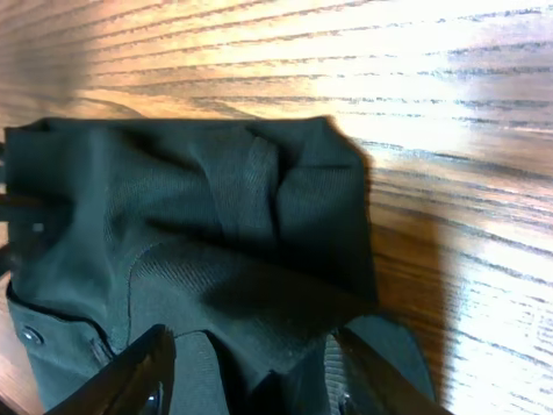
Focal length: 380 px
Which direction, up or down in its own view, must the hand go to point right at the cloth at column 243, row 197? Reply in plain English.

Camera frame says up.

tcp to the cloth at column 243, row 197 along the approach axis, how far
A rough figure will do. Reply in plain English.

6 centimetres forward.

